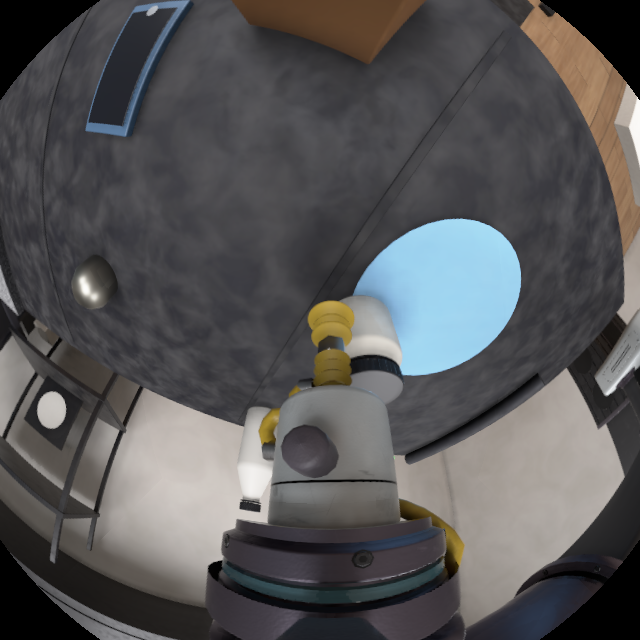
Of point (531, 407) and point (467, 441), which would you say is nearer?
point (531, 407)

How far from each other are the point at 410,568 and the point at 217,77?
259 mm

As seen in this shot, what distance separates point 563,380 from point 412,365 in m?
2.163

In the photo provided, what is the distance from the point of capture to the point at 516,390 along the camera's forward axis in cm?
35.7

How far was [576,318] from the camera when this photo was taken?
9.21 inches

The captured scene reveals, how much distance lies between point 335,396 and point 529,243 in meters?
0.268

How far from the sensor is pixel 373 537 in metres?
0.031

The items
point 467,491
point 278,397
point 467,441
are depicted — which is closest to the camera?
point 278,397

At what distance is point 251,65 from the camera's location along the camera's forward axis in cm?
9.1

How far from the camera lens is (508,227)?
16.6 centimetres

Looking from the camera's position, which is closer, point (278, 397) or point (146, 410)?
point (278, 397)

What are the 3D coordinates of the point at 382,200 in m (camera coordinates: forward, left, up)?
(0.163, -0.049, 0.094)

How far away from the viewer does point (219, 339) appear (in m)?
0.271

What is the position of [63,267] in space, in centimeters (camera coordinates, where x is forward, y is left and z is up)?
(19.1, 38.5, 7.9)

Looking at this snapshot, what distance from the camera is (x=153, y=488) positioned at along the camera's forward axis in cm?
81.1

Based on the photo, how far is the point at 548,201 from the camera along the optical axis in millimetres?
137

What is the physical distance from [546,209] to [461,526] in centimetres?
267.0

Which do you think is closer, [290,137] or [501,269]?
[290,137]

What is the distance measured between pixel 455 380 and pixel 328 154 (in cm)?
35.6

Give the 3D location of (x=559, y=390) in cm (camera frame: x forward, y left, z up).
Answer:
(115.9, -201.9, -59.4)

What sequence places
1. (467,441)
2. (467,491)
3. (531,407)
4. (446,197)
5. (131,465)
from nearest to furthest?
1. (446,197)
2. (131,465)
3. (531,407)
4. (467,491)
5. (467,441)

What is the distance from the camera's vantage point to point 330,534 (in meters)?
0.031

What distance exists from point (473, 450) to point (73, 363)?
11.285ft
